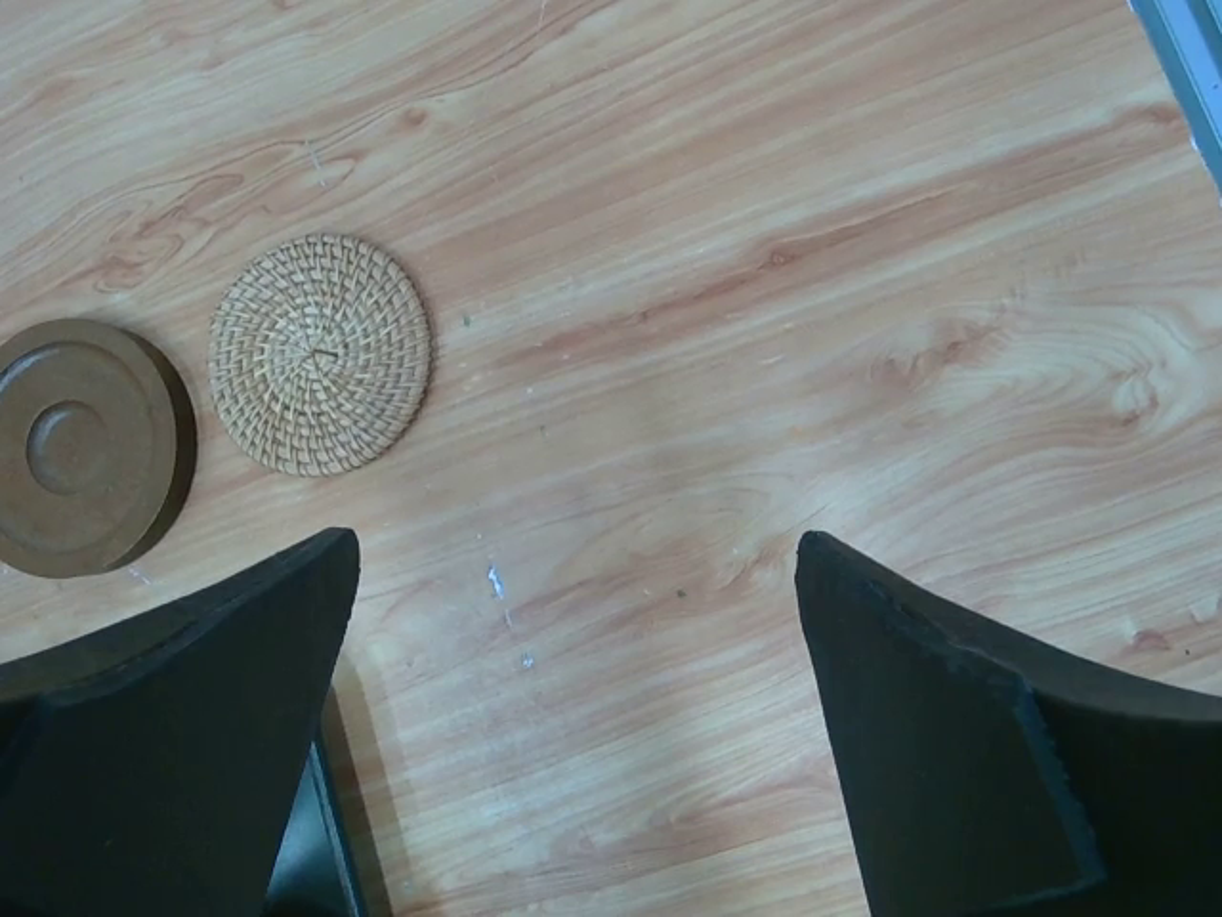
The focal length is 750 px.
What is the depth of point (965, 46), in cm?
27.2
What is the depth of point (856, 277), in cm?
27.4
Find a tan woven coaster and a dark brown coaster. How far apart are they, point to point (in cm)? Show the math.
Tan woven coaster: at (319, 354), depth: about 30.3 cm
Dark brown coaster: at (96, 409), depth: about 31.3 cm
Gap in the image plane: about 10.2 cm
Depth gap = 31.3 - 30.3 = 1.0 cm
Distance = sqrt(gap in the image plane^2 + depth gap^2) = sqrt(10.2^2 + 1.0^2) = 10.2 cm
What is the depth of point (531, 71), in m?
0.297
